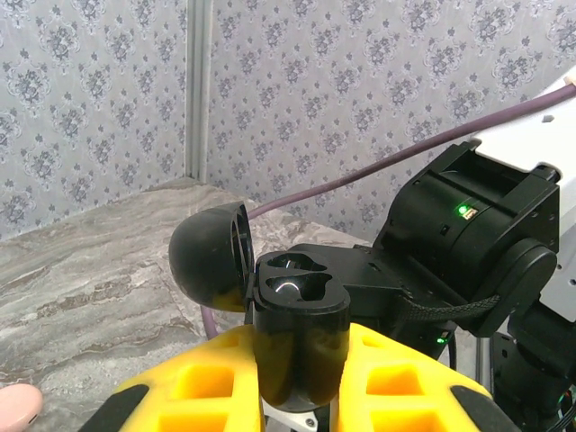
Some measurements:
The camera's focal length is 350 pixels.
Between point (74, 38) and the black charging case near (301, 334), the lens is nearest to the black charging case near (301, 334).
Point (246, 351) has a depth from the camera of 3.1 inches.
Of point (121, 134) and point (58, 247), the one sitting further away is point (121, 134).
